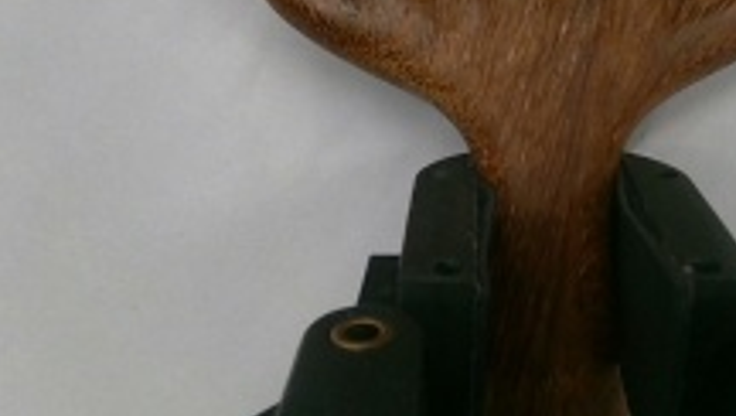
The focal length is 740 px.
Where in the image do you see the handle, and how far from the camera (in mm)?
[550, 260], 85 mm

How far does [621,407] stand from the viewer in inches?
3.34

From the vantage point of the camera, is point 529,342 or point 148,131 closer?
point 529,342

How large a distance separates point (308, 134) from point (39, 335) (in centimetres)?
5.2

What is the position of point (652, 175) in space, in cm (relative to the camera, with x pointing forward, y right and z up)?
(8.4, 3.4, 0.4)

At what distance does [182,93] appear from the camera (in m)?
0.116

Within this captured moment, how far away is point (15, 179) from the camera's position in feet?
0.398

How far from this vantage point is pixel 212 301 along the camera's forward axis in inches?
4.59

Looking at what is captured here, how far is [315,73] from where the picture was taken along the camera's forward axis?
0.370 feet

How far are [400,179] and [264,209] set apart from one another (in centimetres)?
2.1

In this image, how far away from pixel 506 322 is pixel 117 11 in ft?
0.250

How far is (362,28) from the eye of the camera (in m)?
0.086

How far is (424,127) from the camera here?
110 millimetres

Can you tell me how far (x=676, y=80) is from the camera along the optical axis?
0.271ft

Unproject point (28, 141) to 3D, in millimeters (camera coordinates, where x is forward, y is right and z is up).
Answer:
(121, -51, 10)

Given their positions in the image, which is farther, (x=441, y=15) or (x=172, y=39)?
(x=172, y=39)

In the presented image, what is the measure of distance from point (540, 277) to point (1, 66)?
8.9cm
